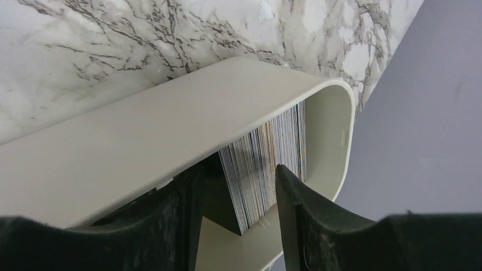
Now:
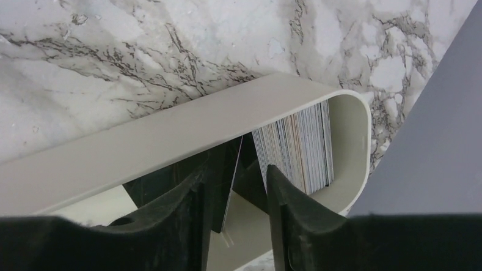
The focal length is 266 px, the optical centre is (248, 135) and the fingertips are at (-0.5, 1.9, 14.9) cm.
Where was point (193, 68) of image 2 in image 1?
[172, 18]
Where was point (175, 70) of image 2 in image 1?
[149, 16]
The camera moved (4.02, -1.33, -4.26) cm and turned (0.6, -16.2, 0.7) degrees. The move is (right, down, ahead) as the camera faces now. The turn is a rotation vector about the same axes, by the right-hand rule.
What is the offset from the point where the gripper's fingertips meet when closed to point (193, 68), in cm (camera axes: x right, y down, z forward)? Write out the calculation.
In image 1: (172, 18)
Lens distortion: small
Corrected for the turn = (172, 18) rotated by (-0.6, 16.2, -0.7) degrees = (248, 26)
Parallax in x = 248 − 193 = 55 px
Pixels from centre = 248 − 248 = 0 px
Depth = (focal length × move right − pixels from centre × move ahead) ÷ parallax = (266 × 4.02 − 0 × (-4.26)) ÷ 55 = (1069.32 − 0) ÷ 55 = 1069.32 ÷ 55 = 19.4 cm
Right of the camera = (x − centre x) × depth ÷ focal length = (193 − 248) × 19.4 ÷ 266 = -4.0 cm
Down from the camera = (y − centre y) × depth ÷ focal length = (68 − 135) × 19.4 ÷ 266 = -4.9 cm
Offset = (right, down, depth) − fingertips = (-4.0, -4.9, 19.4) − (-0.5, 1.9, 14.9) = (-3.5, -6.8, 4.5) cm
Between the fingers? no
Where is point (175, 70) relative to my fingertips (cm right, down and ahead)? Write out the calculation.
In image 1: (149, 16)
Lens distortion: small
Corrected for the turn = (149, 16) rotated by (-0.6, 16.2, -0.7) degrees = (227, 27)
Parallax in x = 227 − 175 = 52 px
Pixels from centre = 227 − 248 = -21 px
Depth = (focal length × move right − pixels from centre × move ahead) ÷ parallax = (266 × 4.02 − (-21) × (-4.26)) ÷ 52 = (1069.32 − 89.46) ÷ 52 = 979.86 ÷ 52 = 18.8 cm
Right of the camera = (x − centre x) × depth ÷ focal length = (175 − 248) × 18.8 ÷ 266 = -5.2 cm
Down from the camera = (y − centre y) × depth ÷ focal length = (70 − 135) × 18.8 ÷ 266 = -4.6 cm
Offset = (right, down, depth) − fingertips = (-5.2, -4.6, 18.8) − (-0.5, 1.9, 14.9) = (-4.7, -6.5, 3.9) cm
Between the fingers? no
